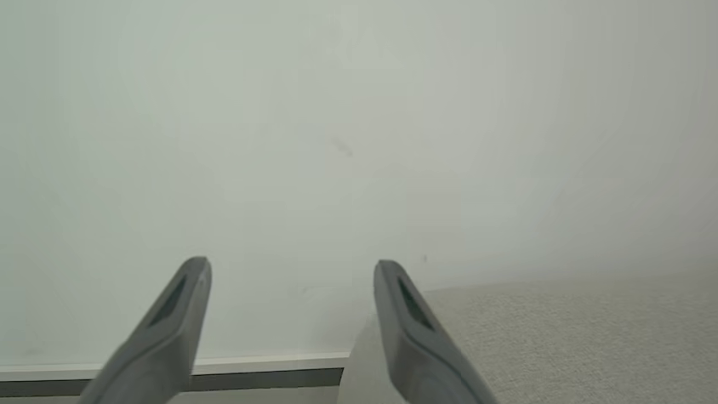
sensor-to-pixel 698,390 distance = 0.284 m.
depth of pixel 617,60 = 0.618 m.
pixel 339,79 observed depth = 0.569 m.
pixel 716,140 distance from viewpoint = 0.682 m.
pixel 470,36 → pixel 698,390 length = 0.453 m.
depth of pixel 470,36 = 0.579 m.
